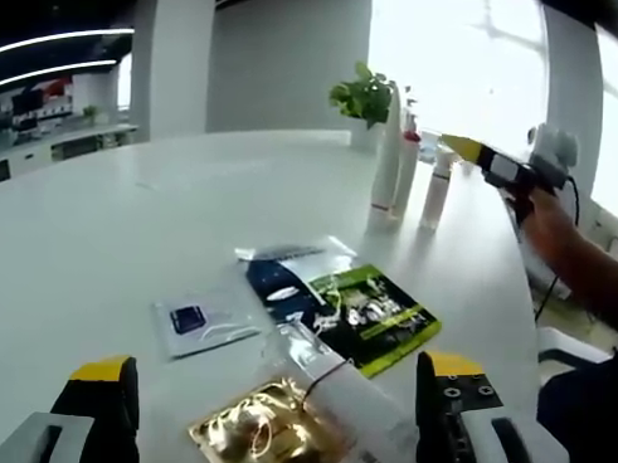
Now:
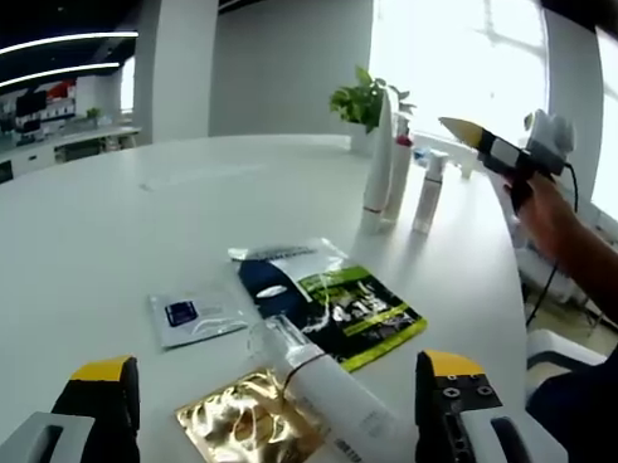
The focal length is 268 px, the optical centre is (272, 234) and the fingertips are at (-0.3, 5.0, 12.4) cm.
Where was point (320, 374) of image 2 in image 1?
[342, 384]
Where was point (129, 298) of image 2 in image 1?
[131, 303]
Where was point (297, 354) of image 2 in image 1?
[317, 363]
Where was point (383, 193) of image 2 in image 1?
[391, 189]
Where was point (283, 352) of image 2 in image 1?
[301, 361]
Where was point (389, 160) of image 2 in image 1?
[397, 156]
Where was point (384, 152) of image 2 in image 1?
[392, 149]
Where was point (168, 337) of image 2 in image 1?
[175, 345]
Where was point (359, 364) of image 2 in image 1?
[377, 369]
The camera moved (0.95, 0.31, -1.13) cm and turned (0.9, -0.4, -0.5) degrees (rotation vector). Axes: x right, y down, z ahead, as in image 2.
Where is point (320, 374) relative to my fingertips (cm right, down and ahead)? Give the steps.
In image 1: (342, 384)
Lens distortion: too large to triangulate
Estimated depth: about 12.0 cm
Right of the camera: about 2.4 cm
Down from the camera: about 7.0 cm
Offset = (right, down, depth) - fingertips = (2.4, 7.0, 12.0) - (-0.3, 5.0, 12.4) = (2.7, 2.0, -0.4) cm
Between the fingers? no
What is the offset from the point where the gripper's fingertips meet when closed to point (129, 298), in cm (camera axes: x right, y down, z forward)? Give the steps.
In image 1: (131, 303)
Lens distortion: too large to triangulate
Estimated depth: about 19.4 cm
Right of the camera: about -11.9 cm
Down from the camera: about 5.3 cm
Offset = (right, down, depth) - fingertips = (-11.9, 5.3, 19.4) - (-0.3, 5.0, 12.4) = (-11.6, 0.3, 7.0) cm
Between the fingers? no
